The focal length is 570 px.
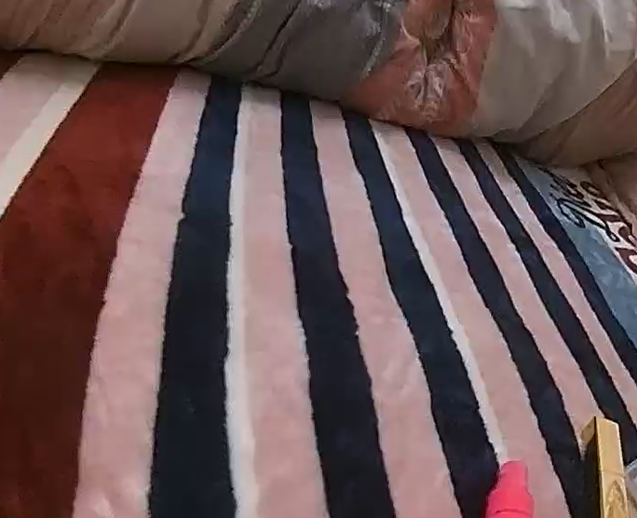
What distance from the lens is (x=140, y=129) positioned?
416 millimetres

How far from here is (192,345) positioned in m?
0.26

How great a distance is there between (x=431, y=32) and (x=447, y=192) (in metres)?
0.17

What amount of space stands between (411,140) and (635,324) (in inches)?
11.46

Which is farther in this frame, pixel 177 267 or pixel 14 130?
pixel 14 130

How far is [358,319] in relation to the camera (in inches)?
12.64

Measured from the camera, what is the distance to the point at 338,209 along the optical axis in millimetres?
419

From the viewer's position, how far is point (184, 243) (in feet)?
1.06

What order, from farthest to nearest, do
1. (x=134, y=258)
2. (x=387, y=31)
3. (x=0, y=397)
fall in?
(x=387, y=31)
(x=134, y=258)
(x=0, y=397)

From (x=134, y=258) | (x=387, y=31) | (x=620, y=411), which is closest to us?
(x=134, y=258)

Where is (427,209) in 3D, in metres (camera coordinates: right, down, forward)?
(0.090, -0.043, 0.474)

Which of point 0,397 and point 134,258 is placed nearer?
point 0,397

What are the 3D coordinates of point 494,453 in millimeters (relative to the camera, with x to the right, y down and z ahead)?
(91, 99, 272)

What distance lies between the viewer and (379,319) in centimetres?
32.8

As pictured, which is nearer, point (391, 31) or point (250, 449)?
point (250, 449)

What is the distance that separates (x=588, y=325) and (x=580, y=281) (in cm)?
7.0

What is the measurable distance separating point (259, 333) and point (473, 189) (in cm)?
33.4

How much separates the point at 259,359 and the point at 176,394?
4.8cm

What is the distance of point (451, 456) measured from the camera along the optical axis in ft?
0.85

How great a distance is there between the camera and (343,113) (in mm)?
582

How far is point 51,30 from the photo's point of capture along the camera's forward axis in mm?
430

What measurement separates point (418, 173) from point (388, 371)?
279 millimetres

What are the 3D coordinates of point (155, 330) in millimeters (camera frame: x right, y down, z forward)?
(-78, 30, 263)
